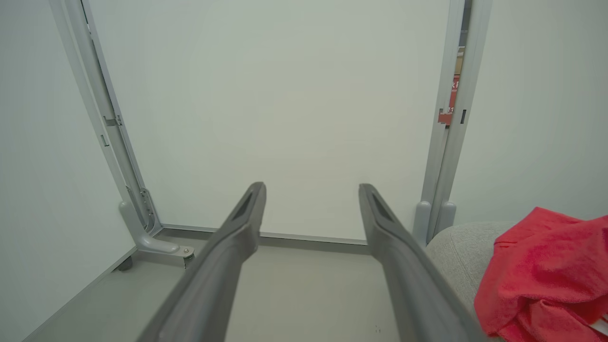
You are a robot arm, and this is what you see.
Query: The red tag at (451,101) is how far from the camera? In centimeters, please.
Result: roughly 57.4 cm
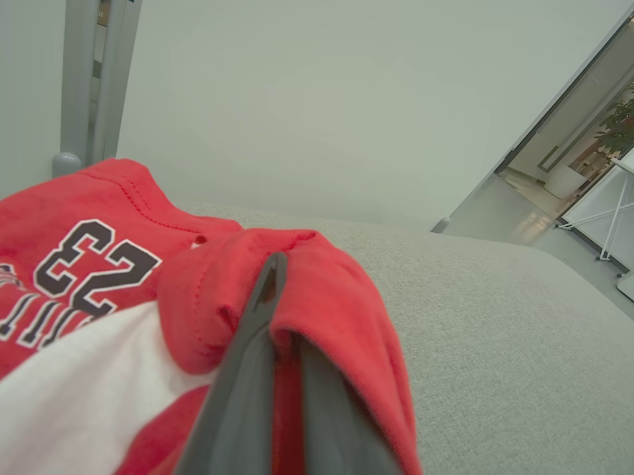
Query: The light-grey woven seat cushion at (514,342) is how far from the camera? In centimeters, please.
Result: roughly 37.5 cm
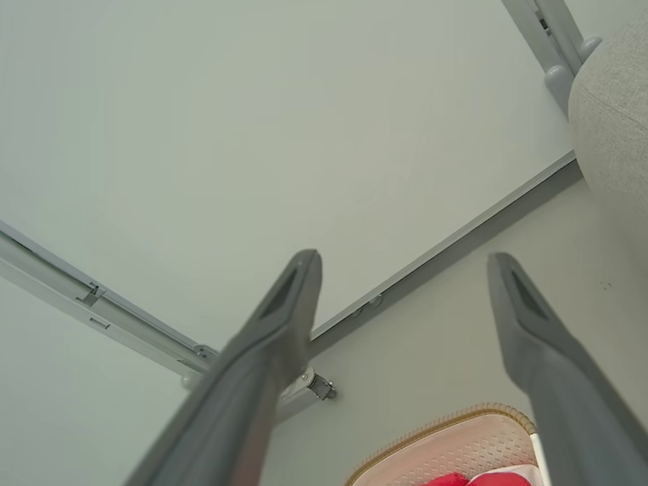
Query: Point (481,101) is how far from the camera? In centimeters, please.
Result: roughly 67.8 cm
